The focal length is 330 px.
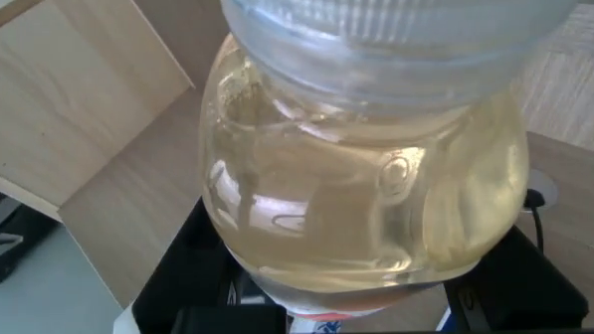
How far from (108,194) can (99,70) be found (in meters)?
0.203

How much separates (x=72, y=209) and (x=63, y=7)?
1.034 feet

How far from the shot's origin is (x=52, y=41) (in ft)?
1.539

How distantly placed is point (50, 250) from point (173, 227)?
148.2 cm

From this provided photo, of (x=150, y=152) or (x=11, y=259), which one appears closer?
(x=150, y=152)

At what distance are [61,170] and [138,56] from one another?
0.761ft

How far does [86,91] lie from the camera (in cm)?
52.6

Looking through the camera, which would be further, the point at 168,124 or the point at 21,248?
the point at 21,248

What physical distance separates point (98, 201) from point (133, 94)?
0.635ft

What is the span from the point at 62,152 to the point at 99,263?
0.669 ft

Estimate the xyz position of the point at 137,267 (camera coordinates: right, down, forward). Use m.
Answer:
(-0.214, 0.136, 0.442)

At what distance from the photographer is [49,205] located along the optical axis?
0.558m

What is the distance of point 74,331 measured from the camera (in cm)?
124.4

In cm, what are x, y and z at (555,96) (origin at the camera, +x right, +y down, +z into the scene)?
(27.9, -7.6, 34.2)

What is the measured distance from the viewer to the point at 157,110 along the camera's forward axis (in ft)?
2.057

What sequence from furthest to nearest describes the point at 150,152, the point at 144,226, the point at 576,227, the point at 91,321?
the point at 91,321 → the point at 150,152 → the point at 144,226 → the point at 576,227

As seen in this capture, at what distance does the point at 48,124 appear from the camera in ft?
1.665

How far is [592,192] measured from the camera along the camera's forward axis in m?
0.334

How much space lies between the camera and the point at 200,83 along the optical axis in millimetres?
642

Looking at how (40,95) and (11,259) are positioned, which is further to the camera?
(11,259)

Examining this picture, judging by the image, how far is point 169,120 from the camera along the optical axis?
0.615 m

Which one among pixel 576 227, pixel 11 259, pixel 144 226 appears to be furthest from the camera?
pixel 11 259

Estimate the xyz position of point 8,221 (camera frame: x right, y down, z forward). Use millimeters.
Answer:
(-1262, 238, 1439)
